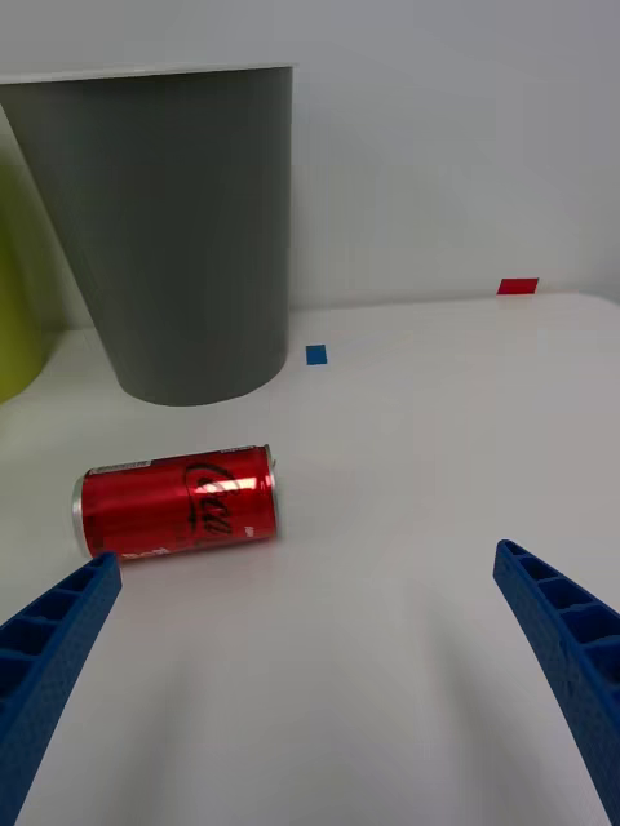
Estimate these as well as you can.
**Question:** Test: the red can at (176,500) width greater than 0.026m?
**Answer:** Yes.

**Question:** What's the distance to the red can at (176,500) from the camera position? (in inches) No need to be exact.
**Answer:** 10in.

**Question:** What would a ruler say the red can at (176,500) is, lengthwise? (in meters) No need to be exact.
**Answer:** 0.10m.

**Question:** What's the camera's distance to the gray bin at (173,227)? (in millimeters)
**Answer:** 328mm.

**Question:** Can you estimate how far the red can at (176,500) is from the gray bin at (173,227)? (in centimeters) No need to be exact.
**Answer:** 18cm.

